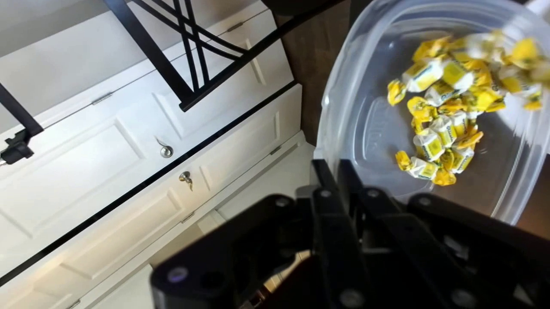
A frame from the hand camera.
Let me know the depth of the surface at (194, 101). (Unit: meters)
1.024 meters
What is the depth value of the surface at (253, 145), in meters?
2.259 meters
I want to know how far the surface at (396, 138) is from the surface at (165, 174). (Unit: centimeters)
182.3 centimeters
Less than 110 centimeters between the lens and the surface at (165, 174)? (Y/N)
N
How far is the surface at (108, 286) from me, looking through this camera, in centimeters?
208.6 centimeters
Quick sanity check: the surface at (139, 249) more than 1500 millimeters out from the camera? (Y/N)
Y
